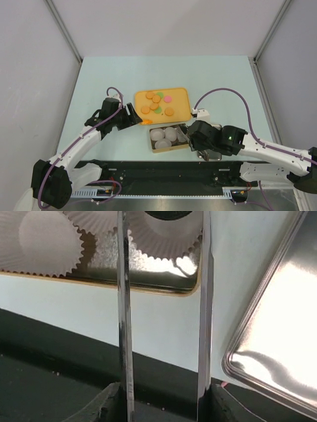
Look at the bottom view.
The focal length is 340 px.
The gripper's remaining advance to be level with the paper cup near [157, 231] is 14.0 cm.
